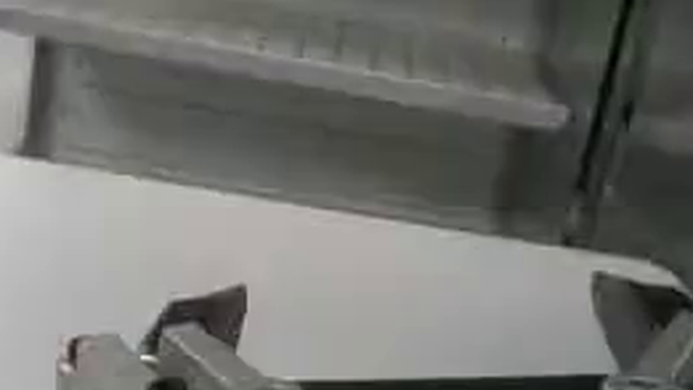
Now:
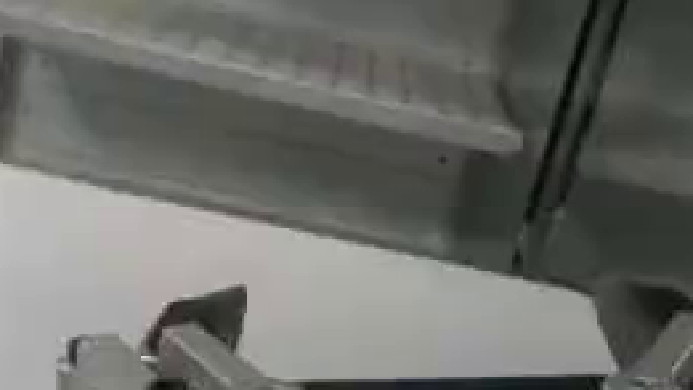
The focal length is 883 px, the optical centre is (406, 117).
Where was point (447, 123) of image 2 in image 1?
[490, 101]
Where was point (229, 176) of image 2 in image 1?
[270, 167]
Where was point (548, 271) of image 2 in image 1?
[600, 245]
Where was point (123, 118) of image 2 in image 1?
[161, 114]
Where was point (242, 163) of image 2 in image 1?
[283, 153]
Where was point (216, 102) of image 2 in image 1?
[253, 93]
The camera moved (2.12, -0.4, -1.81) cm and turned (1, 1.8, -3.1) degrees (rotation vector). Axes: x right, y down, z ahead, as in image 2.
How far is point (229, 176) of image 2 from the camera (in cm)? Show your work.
In image 1: (270, 167)
Lens distortion: small
With the camera's turn undone = (270, 167) rotated by (-1, -1.8, 3.1) degrees = (238, 175)
Shift in x = 238 - 229 = 9 px, too small to triangulate
Depth ~ 172.8 cm
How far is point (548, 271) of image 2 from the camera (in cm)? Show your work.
In image 1: (600, 245)
Lens distortion: small
With the camera's turn undone = (600, 245) rotated by (-1, -1.8, 3.1) degrees = (564, 269)
Shift in x = 564 - 548 = 16 px
Pixels from centre = 564 - 406 = 158 px
Depth = (focal length * move right - pixels from centre * move ahead) / shift = (883 * 2.12 - 158 * (-1.81)) / 16 = (1871.96 - (-285.98)) / 16 = 2157.94 / 16 = 134.9 cm
